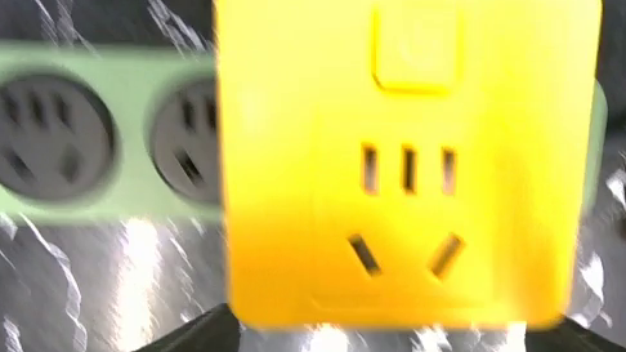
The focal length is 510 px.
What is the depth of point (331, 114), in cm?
7.7
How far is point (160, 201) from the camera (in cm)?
14.1
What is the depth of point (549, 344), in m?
0.128
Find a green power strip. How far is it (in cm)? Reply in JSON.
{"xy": [133, 81], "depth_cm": 13.2}
